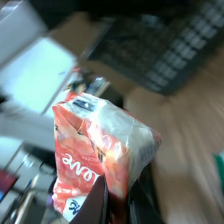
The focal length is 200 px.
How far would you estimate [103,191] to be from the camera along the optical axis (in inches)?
2.99

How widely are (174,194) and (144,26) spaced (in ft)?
1.291

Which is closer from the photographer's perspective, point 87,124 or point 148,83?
point 87,124

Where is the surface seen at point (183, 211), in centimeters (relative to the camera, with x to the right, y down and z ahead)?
(12.8, 17.7, 35.2)

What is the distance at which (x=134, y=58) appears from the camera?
1.798 feet

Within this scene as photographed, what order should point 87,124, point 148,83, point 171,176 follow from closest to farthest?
point 87,124 → point 171,176 → point 148,83

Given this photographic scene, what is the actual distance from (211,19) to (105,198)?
57.6 centimetres

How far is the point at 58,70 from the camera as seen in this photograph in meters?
2.605

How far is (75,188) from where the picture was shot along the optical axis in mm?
113

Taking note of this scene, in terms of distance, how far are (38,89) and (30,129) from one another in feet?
7.997

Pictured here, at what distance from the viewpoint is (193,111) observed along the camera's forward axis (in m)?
0.474

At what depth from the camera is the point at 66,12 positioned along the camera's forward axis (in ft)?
0.952

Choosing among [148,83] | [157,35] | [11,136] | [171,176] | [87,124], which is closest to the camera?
[87,124]

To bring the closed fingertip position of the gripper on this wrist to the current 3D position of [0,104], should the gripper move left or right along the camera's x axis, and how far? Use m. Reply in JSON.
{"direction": "left", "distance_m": 0.213}

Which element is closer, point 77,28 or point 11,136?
point 11,136

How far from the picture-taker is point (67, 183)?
0.116 m

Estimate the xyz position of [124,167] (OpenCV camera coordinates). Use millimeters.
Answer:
(5, 21, 77)

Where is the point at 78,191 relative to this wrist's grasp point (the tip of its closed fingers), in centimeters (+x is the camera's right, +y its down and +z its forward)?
(-2.2, 1.0, 1.7)

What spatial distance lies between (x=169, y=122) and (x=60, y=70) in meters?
2.296

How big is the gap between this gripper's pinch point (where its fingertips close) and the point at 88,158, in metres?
0.020

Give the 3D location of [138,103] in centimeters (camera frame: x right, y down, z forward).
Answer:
(10.3, -3.3, 78.0)

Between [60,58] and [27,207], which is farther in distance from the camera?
[60,58]

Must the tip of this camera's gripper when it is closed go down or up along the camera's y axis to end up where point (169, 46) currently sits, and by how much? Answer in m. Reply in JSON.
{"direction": "up", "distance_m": 0.211}

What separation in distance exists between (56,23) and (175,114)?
1.211 ft

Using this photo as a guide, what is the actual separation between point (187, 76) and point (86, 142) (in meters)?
0.545

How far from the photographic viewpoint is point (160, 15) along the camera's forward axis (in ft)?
1.141

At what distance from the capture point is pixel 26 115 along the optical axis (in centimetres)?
40.7
